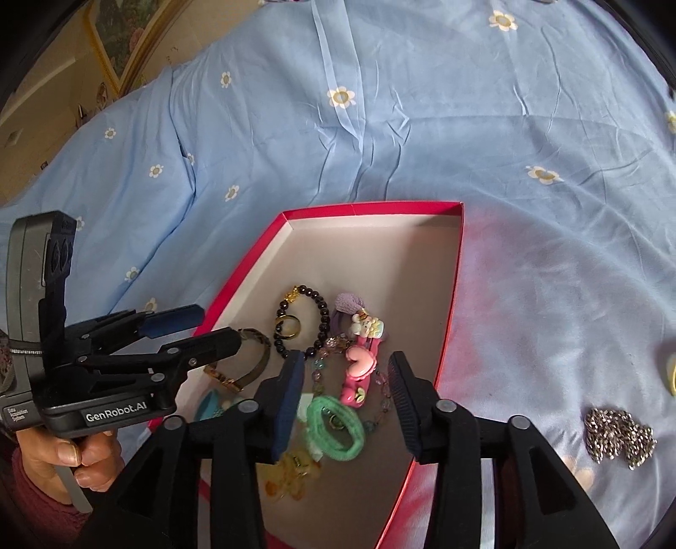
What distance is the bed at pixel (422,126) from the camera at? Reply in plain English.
From the viewpoint of this photo, the bed at pixel (422,126) is 31.7 centimeters away.
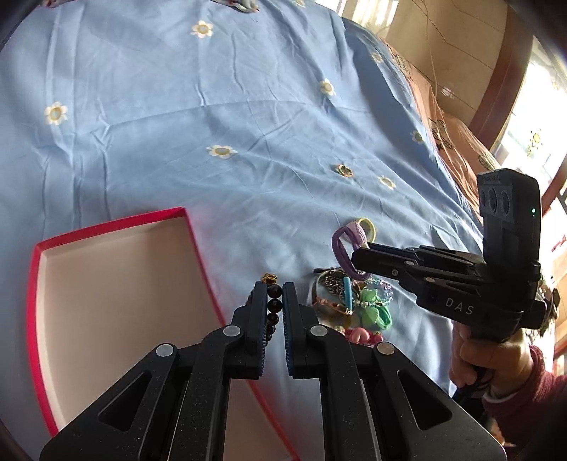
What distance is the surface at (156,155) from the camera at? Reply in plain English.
From the viewpoint of this photo, the surface at (156,155) is 30.0 centimeters away.
